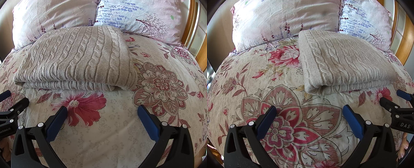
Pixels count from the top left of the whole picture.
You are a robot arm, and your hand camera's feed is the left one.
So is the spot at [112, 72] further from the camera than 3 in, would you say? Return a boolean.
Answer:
true
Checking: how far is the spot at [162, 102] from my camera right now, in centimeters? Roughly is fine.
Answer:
11
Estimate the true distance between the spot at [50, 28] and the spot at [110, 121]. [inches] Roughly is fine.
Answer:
15
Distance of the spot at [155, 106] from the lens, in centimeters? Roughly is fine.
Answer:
11
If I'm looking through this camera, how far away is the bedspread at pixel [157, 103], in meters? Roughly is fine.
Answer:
0.11
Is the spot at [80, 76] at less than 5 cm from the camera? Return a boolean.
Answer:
false
